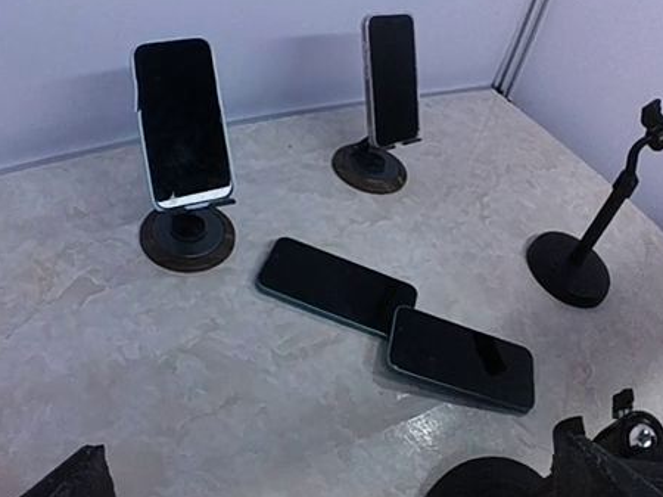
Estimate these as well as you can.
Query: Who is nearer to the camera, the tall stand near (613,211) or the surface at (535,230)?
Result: The tall stand near (613,211).
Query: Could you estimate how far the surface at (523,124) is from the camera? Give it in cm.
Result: Around 84 cm.
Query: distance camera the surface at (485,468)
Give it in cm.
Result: Around 38 cm.
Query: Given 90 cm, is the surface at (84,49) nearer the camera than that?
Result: Yes.
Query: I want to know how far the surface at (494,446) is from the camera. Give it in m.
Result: Around 0.40 m.
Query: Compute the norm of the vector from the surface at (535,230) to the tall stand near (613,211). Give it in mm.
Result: Around 129 mm.
